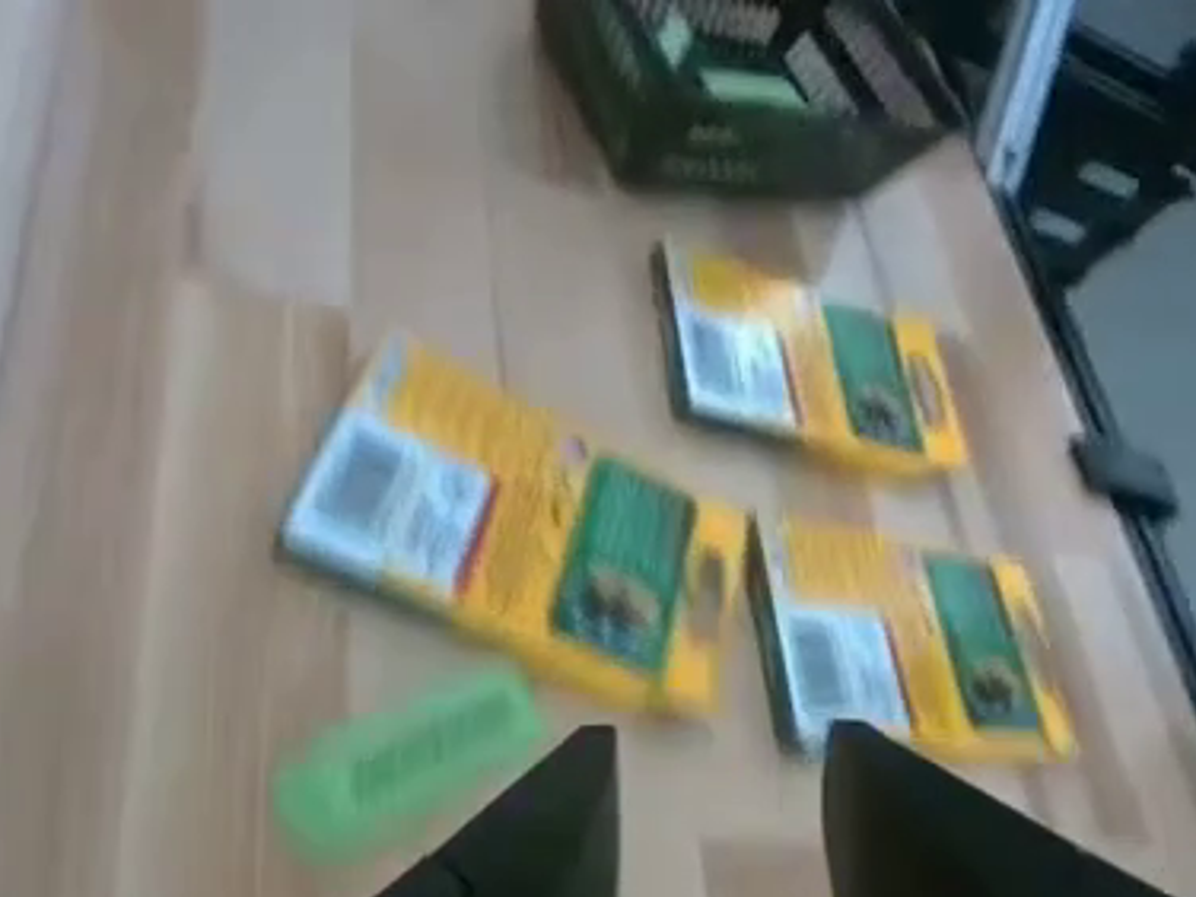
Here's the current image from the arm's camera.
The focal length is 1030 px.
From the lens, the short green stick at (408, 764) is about 23 cm away.
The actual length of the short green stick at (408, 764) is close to 6 cm.
